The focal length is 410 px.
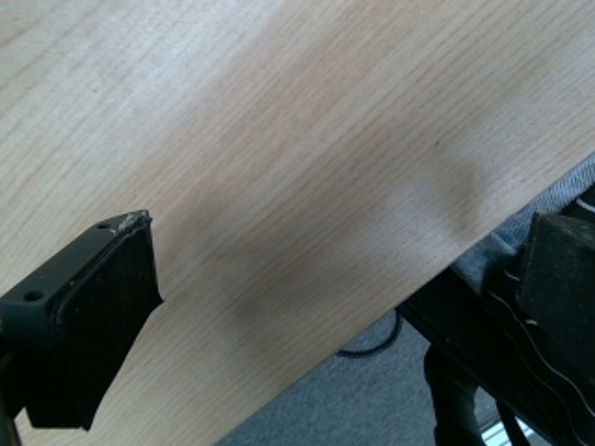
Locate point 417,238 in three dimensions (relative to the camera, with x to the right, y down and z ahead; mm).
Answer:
(35, 5, 119)

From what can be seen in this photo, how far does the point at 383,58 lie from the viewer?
101 millimetres

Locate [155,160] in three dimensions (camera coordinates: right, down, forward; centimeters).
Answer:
(-4.2, -1.8, 11.8)

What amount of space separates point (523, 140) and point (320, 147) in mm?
53

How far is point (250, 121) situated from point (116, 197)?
0.163ft

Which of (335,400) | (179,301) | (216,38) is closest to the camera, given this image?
(216,38)

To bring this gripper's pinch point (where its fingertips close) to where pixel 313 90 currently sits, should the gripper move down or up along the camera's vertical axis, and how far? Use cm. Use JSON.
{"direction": "up", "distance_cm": 4.2}

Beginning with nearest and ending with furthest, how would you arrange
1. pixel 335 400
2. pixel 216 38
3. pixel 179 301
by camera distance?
pixel 216 38 < pixel 179 301 < pixel 335 400

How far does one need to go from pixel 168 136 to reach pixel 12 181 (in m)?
0.052

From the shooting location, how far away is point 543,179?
0.110 metres

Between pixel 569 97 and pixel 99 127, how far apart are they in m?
0.125

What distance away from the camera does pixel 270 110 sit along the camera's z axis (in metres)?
0.109

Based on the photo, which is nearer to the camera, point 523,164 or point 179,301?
point 523,164

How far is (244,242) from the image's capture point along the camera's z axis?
125mm

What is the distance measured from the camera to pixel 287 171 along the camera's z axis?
11.5cm

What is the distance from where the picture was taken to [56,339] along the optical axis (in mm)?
61

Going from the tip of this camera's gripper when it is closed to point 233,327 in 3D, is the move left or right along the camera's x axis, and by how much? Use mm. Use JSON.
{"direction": "left", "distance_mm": 31}

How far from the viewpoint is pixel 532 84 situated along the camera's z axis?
0.101 metres

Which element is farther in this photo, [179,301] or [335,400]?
[335,400]

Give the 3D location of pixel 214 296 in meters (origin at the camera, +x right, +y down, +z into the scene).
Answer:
(-0.027, 0.024, 0.132)

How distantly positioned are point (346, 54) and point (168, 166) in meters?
0.058

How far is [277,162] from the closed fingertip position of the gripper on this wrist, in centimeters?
2.9

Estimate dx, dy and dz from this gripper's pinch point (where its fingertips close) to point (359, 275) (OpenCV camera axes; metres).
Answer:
(0.010, 0.009, 0.012)

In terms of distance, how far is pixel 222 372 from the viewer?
14.4 cm

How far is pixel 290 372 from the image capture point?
5.64 inches

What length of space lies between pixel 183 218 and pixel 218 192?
1.5 cm

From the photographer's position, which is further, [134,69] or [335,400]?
[335,400]
